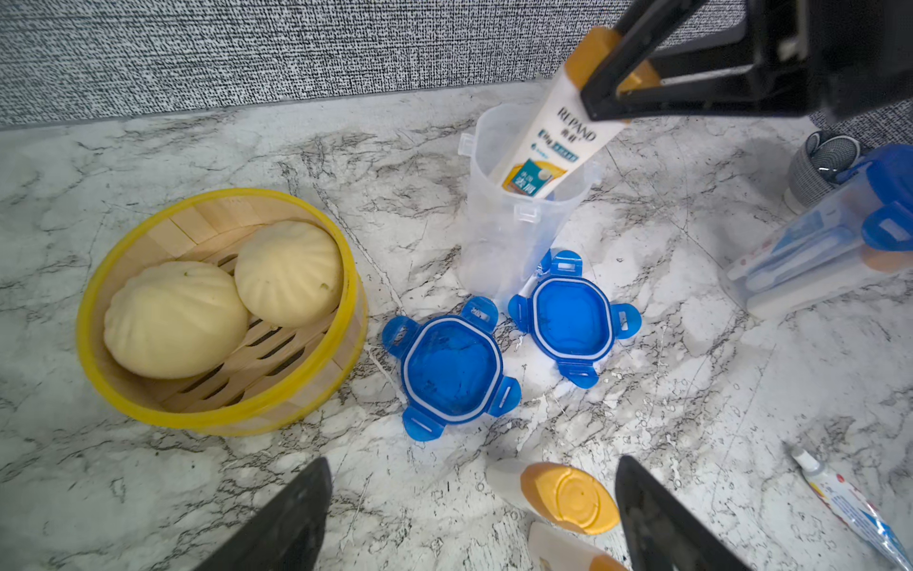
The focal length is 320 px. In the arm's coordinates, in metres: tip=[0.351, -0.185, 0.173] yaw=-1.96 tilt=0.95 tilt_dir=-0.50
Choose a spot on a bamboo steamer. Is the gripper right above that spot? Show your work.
Bamboo steamer: at (222, 415)
Spot straight below the gripper: (434, 466)
Offset right in the image: about -0.126 m
Offset up in the image: about 0.024 m
Image right, in the arm's axes = (cos(yaw), sin(yaw)) = (cos(-1.96), sin(-1.96)) = (-0.379, -0.925)
Image up, in the arm's axes = (-sin(yaw), cos(yaw)) = (0.925, -0.379)
Move = offset right * image right + offset up * image up = -0.126 * (-0.379, -0.925) + 0.024 * (0.925, -0.379) = (0.070, 0.107) m
Target = tip + move = (0.351, -0.185) + (0.070, 0.107) = (0.421, -0.078) m
Distance to move = sqrt(0.070^2 + 0.107^2) = 0.128 m
Lined up (within 0.02 m)? 0.128 >= 0.02, so no
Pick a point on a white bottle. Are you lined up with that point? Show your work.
White bottle: at (548, 143)
Spot straight below the gripper: (434, 466)
Offset right in the image: about 0.044 m
Offset up in the image: about 0.143 m
Image right, in the arm's axes = (cos(yaw), sin(yaw)) = (cos(-1.96), sin(-1.96)) = (-0.379, -0.925)
Image up, in the arm's axes = (-sin(yaw), cos(yaw)) = (0.925, -0.379)
Move = offset right * image right + offset up * image up = 0.044 * (-0.379, -0.925) + 0.143 * (0.925, -0.379) = (0.116, -0.095) m
Target = tip + move = (0.351, -0.185) + (0.116, -0.095) = (0.467, -0.280) m
Distance to move = sqrt(0.116^2 + (-0.095)^2) = 0.150 m
Lined up (within 0.02 m)? 0.150 >= 0.02, so no
